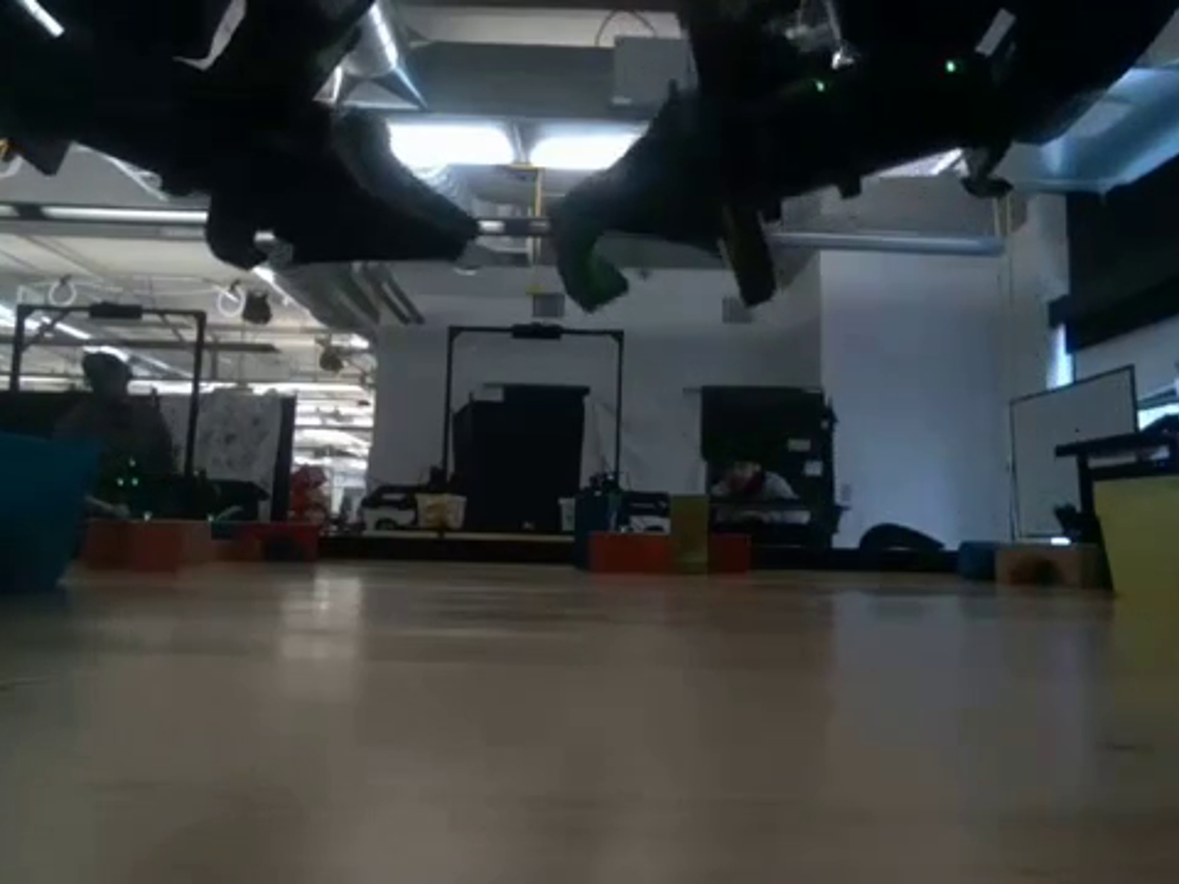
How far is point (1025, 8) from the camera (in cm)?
36.8
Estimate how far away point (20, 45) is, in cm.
38.0
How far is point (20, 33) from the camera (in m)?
0.378
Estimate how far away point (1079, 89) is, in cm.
37.4
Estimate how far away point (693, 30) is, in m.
0.329
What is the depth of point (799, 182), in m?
0.404
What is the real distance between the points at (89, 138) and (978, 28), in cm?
43.6
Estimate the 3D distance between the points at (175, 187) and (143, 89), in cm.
4.4
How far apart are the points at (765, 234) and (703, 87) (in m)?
0.129
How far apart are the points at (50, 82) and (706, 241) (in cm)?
31.9
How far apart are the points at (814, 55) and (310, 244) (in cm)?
26.7
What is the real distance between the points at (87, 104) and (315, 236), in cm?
11.9
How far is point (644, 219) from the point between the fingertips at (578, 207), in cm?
3.7
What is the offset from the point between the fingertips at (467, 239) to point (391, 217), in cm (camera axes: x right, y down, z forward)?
-3.0, -0.1, -3.8
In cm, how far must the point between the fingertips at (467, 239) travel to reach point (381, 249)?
5.0
